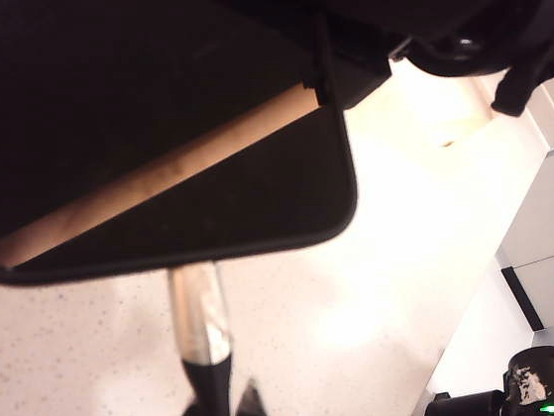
closest between the point at column 292, row 116 and the point at column 347, row 375 ... point at column 292, row 116
camera range to the phone at column 146, row 125 (inches) ... 3.7
depth order the point at column 121, row 284 vs the point at column 8, row 19 - farther ... point at column 121, row 284
